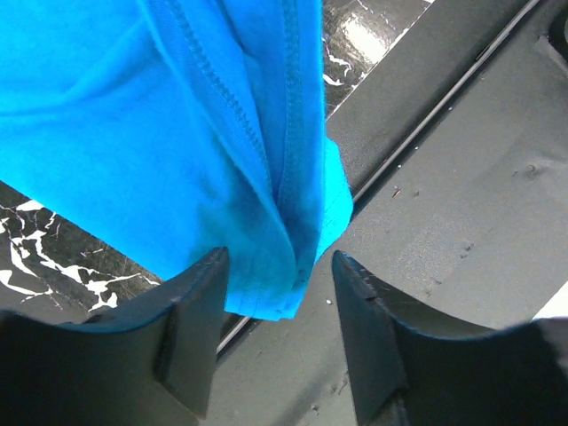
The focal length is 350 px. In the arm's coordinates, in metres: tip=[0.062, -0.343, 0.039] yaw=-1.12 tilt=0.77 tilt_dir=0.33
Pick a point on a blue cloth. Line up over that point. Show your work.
Blue cloth: at (162, 120)
Where the gripper would land: (280, 260)
Error right in the image ≈ -0.051 m
Error up in the image ≈ 0.060 m
Image right, in the arm's axes = (cos(yaw), sin(yaw)) = (cos(-1.12), sin(-1.12)) = (0.436, -0.900)
Image up, in the arm's axes = (-sin(yaw), cos(yaw)) = (0.900, 0.436)
Move = error right · image right + error up · image up = -0.051 · (0.436, -0.900) + 0.060 · (0.900, 0.436) = (0.032, 0.072) m
New position = tip + move = (0.062, -0.343) + (0.032, 0.072) = (0.094, -0.271) m
Distance to move = √(0.032² + 0.072²) = 0.079 m
Already lined up (within 0.02 m)? 0.079 ≥ 0.02, so no
